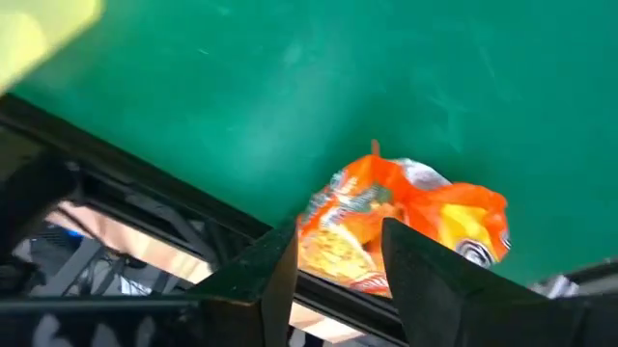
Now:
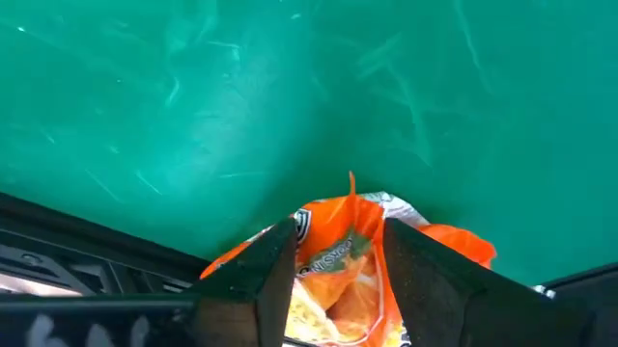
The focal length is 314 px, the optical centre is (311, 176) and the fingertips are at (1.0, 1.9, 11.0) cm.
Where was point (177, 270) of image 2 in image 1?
[251, 231]
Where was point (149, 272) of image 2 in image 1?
[234, 230]
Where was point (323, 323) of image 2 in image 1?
[362, 256]
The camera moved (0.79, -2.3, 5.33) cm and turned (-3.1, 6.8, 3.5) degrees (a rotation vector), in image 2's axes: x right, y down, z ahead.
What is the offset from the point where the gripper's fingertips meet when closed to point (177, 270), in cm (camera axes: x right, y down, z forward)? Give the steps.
Same point in image 1: (251, 231)
Lens distortion: small
Without the rotation = (251, 231) rotated by (3.1, -6.8, -3.5) degrees = (215, 220)
Parallax in y = 220 - 270 = -50 px
Pixels from centre = 220 - 176 = 44 px
Depth = (focal length × move down - pixels from centre × move ahead) / parallax = (314 × (-2.3) - 44 × 5.33) / (-50) = (-722.2 - 234.52) / (-50) = -956.72 / (-50) = 19.1 cm
Right of the camera ≈ -8.3 cm
Down from the camera ≈ 5.8 cm
Offset = (right, down, depth) - fingertips = (-8.3, 5.8, 19.1) - (1.0, 1.9, 11.0) = (-9.3, 3.9, 8.1) cm
Would the fingertips close on that exact spot? no
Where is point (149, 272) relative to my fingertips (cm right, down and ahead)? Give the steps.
Same point in image 1: (234, 230)
Lens distortion: small
Without the rotation = (234, 230) rotated by (3.1, -6.8, -3.5) degrees = (197, 220)
Parallax in y = 220 - 272 = -52 px
Pixels from centre = 220 - 176 = 44 px
Depth = (focal length × move down - pixels from centre × move ahead) / parallax = (314 × (-2.3) - 44 × 5.33) / (-52) = (-722.2 - 234.52) / (-52) = -956.72 / (-52) = 18.4 cm
Right of the camera = (x - centre x) × depth / focal length = (149 - 311) × 18.4 / 314 = -9.5 cm
Down from the camera = (y - centre y) × depth / focal length = (272 - 176) × 18.4 / 314 = 5.6 cm
Offset = (right, down, depth) - fingertips = (-9.5, 5.6, 18.4) - (1.0, 1.9, 11.0) = (-10.5, 3.7, 7.4) cm
Would the fingertips close on that exact spot? no
